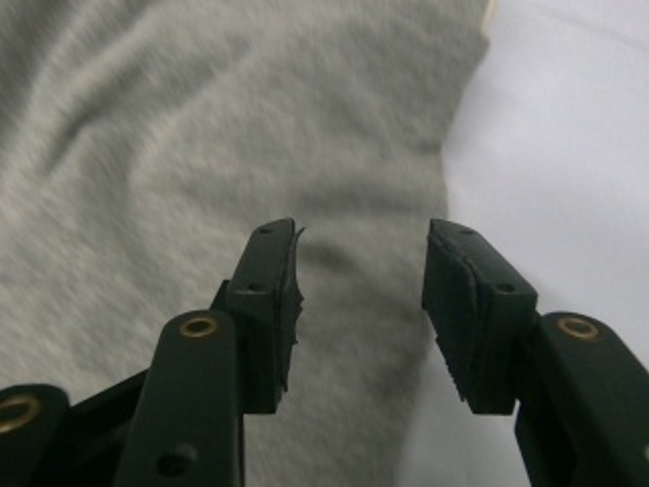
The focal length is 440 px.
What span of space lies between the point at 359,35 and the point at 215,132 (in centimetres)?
5.9

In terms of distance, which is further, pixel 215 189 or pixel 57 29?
pixel 57 29

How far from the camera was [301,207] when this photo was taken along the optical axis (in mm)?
133

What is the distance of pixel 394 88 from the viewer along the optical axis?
146 millimetres

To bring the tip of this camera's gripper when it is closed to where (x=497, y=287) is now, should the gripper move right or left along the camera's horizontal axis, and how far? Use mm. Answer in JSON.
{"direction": "right", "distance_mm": 20}

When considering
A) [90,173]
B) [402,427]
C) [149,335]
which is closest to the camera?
[402,427]

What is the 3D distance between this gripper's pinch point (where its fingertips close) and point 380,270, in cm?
1.3

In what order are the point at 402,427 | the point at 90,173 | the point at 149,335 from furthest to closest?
the point at 90,173
the point at 149,335
the point at 402,427

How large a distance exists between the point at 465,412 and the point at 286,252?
0.219ft

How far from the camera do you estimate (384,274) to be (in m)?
0.12

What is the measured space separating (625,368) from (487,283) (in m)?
0.02

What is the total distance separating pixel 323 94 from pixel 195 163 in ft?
0.16

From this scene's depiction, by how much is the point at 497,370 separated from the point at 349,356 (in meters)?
0.04

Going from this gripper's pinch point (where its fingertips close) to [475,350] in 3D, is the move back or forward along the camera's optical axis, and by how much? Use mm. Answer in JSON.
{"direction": "back", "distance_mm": 35}

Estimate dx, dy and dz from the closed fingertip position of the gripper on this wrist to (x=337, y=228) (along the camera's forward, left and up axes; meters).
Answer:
(0.018, 0.005, 0.011)

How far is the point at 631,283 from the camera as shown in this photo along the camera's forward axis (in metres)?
0.12

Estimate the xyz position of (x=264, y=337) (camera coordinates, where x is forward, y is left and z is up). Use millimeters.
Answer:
(76, 10, -16)

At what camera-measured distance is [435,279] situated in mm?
97

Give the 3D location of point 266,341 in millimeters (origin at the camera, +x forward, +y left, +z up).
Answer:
(76, 10, -17)

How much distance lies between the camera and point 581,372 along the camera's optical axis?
6.0cm

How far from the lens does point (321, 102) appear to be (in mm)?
144

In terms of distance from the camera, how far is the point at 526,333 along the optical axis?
2.90 inches

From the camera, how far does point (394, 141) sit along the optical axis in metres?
0.14

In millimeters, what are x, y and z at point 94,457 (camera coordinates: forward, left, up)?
(61, 32, -30)

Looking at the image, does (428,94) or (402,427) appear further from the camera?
(428,94)

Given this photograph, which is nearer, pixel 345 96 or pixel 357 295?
pixel 357 295
